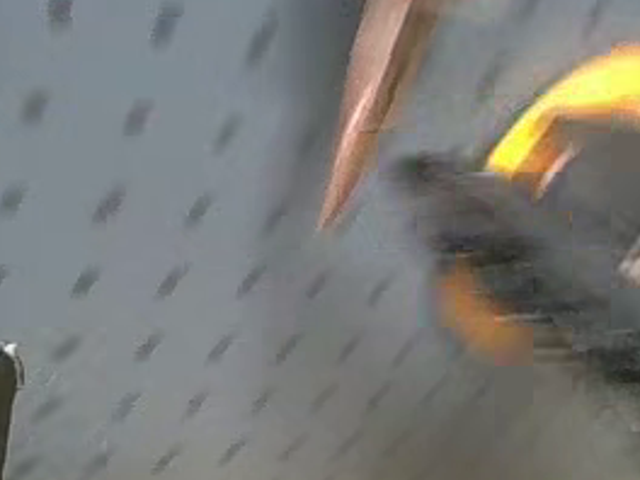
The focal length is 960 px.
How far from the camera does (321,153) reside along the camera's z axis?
0.243 m

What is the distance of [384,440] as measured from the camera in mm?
341

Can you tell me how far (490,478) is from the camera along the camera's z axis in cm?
38.8

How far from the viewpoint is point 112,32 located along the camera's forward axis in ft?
0.651

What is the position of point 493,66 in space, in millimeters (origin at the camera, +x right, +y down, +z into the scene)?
(44, -44, 251)

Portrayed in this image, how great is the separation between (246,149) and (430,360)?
0.398 feet

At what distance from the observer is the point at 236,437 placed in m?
0.306

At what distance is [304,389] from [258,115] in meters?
0.109

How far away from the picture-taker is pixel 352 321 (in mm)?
291

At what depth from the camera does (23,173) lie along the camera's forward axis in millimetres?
210

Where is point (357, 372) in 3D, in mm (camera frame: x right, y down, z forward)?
(12, 43, 309)

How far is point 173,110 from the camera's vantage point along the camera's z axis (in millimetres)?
216

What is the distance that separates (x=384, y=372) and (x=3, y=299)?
0.437 feet

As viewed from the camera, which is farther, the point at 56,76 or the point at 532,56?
the point at 532,56

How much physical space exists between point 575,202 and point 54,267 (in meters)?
0.134

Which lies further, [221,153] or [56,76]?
[221,153]

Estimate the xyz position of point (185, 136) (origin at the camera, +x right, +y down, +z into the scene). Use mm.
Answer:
(-31, -24, 222)

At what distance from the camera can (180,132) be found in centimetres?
22.1

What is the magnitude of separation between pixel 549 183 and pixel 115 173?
116 mm

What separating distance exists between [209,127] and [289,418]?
0.400ft
